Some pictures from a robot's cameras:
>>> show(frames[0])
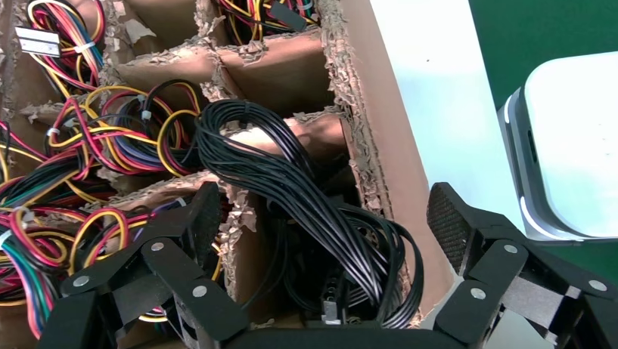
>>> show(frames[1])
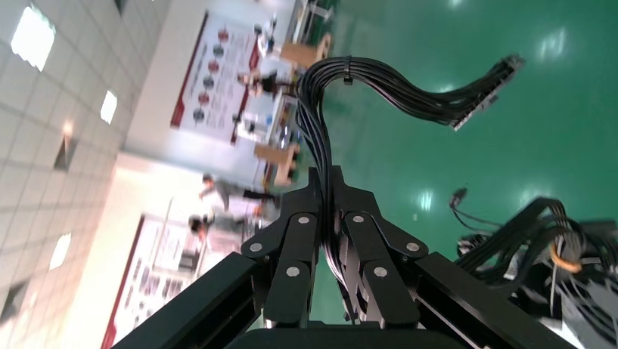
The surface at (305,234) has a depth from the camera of 11.6 cm.
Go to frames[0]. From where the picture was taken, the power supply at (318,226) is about 13.1 cm away.
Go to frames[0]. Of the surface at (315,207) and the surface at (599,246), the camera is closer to the surface at (315,207).
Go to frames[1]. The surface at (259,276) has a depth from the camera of 10.2 cm.
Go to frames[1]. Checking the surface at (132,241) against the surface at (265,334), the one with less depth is the surface at (265,334).
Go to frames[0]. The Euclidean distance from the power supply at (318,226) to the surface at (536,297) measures 7.4 cm.
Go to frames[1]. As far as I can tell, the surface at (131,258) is 522.9 cm from the camera.
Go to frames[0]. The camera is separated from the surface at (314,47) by 22.7 cm.
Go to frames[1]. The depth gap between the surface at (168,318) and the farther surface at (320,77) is 7.7 cm.
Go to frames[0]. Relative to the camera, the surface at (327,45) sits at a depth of 19.8 cm.
